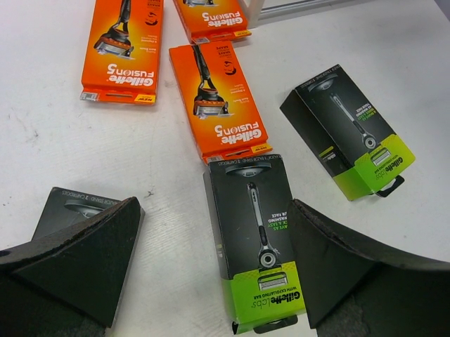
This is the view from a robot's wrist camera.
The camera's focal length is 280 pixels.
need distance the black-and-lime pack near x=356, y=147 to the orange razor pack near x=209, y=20 about 298 millimetres
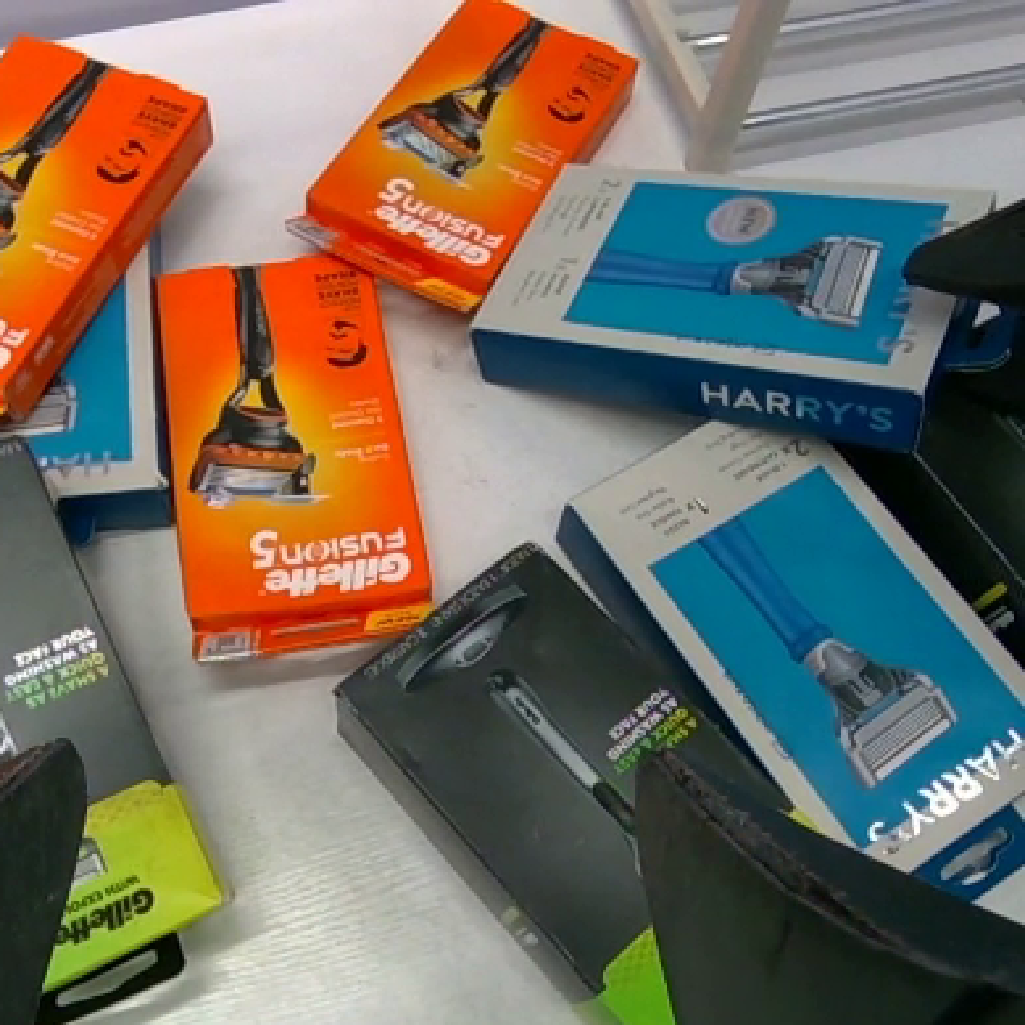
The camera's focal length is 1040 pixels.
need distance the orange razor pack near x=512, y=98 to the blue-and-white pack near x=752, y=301 about 185 millimetres
